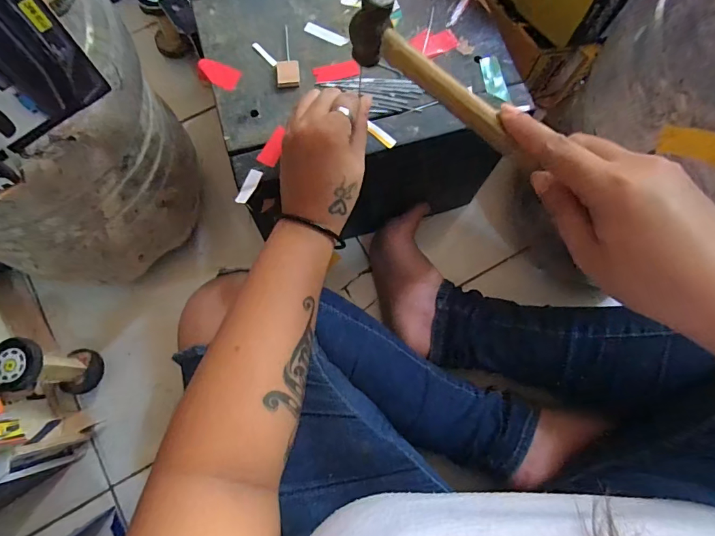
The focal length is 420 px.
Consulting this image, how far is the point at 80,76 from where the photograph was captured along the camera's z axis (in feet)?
0.689

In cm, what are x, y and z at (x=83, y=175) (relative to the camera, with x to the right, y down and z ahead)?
(-21.9, -7.4, 32.5)

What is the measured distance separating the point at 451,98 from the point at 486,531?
0.233 m

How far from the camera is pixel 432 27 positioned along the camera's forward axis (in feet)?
1.335

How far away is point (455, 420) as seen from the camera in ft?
1.471

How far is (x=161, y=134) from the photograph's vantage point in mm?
419

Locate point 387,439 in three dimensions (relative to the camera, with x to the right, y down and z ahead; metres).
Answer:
(0.026, 0.157, 0.382)

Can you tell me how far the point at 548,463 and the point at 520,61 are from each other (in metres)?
0.487

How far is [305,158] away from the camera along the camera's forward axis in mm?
309

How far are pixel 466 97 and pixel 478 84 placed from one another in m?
0.161

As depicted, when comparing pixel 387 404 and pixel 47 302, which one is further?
pixel 47 302

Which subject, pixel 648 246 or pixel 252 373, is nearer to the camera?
pixel 648 246

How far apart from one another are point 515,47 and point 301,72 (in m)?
0.323

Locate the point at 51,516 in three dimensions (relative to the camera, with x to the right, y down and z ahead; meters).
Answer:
(-0.344, 0.279, 0.458)

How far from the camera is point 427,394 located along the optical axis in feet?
1.452

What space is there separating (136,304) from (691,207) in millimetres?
549

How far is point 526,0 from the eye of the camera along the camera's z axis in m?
0.499

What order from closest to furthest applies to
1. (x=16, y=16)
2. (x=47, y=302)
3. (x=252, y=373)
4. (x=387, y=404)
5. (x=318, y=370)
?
(x=16, y=16) → (x=252, y=373) → (x=318, y=370) → (x=387, y=404) → (x=47, y=302)

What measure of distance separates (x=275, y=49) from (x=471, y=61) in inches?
7.27

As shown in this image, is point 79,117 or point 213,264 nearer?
point 79,117

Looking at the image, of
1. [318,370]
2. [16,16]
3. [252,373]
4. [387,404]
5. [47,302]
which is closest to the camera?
[16,16]

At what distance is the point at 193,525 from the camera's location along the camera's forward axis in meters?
0.212

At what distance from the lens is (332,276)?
0.546 meters
